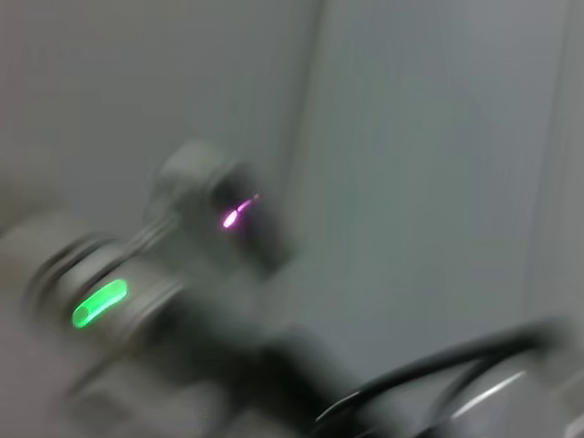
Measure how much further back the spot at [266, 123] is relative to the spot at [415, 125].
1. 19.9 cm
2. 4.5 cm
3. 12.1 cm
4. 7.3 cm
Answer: 3
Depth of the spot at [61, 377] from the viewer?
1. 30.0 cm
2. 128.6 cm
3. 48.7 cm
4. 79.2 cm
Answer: 4
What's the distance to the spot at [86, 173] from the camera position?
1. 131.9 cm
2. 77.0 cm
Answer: 2
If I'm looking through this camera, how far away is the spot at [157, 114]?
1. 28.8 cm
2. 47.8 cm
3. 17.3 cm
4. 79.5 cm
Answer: 4
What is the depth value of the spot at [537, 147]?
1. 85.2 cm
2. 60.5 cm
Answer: 2
